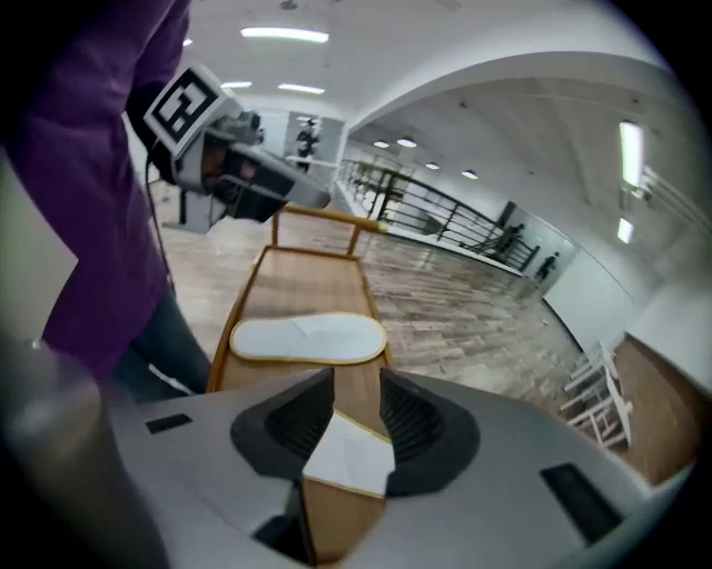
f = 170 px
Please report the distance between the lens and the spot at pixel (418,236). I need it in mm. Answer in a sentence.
The spot at pixel (418,236) has a depth from the camera of 3060 millimetres.
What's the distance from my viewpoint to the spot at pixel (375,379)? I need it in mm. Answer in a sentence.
The estimated depth of the spot at pixel (375,379) from the camera is 268 millimetres.
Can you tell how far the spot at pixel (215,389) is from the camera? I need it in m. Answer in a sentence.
In this image, the depth of the spot at pixel (215,389) is roughly 0.173 metres.
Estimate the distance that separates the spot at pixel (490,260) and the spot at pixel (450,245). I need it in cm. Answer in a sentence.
Measured in 3D, the distance from the spot at pixel (490,260) to the spot at pixel (450,245) is 159.4 centimetres.
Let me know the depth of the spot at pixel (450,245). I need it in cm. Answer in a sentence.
The z-distance from the camera to the spot at pixel (450,245) is 335.3 centimetres.
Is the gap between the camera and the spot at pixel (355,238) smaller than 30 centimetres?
no
